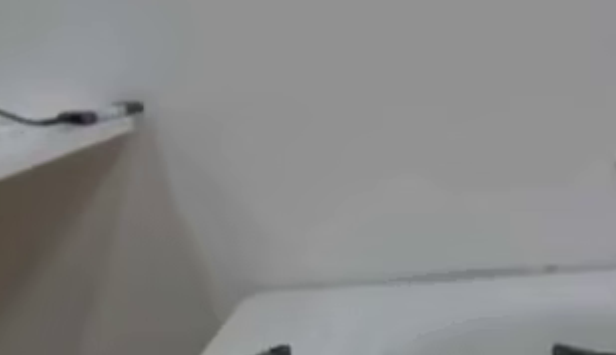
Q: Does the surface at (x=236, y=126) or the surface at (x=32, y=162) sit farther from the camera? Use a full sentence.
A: For the surface at (x=236, y=126) versus the surface at (x=32, y=162), the deeper object is the surface at (x=236, y=126).
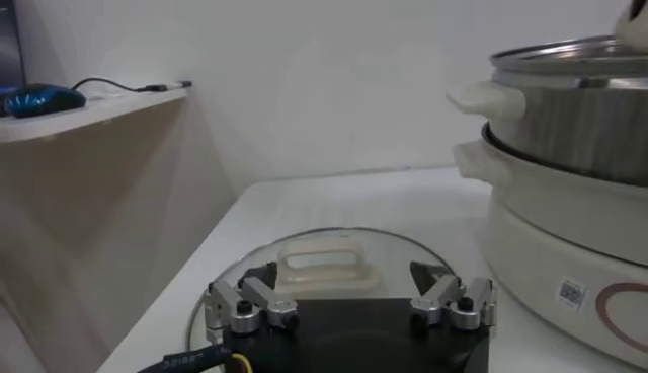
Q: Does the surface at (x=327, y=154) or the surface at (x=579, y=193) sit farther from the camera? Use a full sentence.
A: For the surface at (x=327, y=154) versus the surface at (x=579, y=193), the deeper object is the surface at (x=327, y=154).
